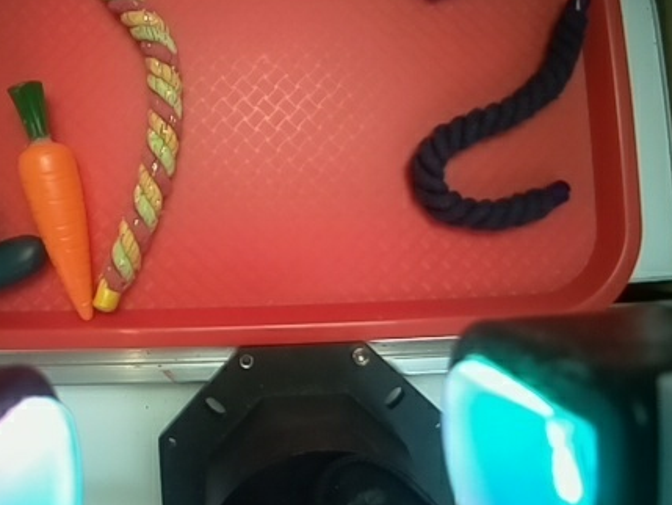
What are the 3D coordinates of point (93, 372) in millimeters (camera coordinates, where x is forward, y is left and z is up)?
(275, 134, -68)

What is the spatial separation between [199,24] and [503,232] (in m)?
0.211

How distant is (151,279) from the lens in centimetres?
27.7

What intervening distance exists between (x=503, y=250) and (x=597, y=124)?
0.304ft

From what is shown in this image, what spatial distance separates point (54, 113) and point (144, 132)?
5.4 cm

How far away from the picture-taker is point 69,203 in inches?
10.06

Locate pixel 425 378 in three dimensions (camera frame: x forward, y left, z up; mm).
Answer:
(297, -49, -69)

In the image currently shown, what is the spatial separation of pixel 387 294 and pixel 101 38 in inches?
8.62

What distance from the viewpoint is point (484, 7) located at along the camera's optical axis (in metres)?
0.304

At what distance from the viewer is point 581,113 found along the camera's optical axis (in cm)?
31.4

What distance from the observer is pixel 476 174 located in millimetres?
305

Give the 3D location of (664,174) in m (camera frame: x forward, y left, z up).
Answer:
(0.326, -0.201, 0.047)

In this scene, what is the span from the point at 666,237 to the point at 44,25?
0.390m

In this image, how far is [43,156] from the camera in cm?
24.8

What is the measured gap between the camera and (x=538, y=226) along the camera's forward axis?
31.1 centimetres

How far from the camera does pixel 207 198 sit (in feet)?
0.924

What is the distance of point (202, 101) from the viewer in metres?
0.280

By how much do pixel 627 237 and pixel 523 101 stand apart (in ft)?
0.312
